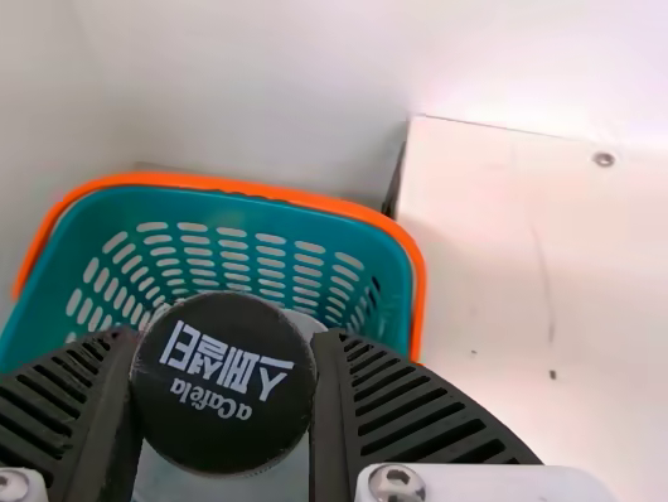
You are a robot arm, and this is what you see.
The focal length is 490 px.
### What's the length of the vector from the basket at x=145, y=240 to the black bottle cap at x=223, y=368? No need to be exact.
about 35 centimeters

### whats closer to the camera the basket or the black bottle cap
the black bottle cap

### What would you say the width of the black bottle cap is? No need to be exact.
about 4 centimeters

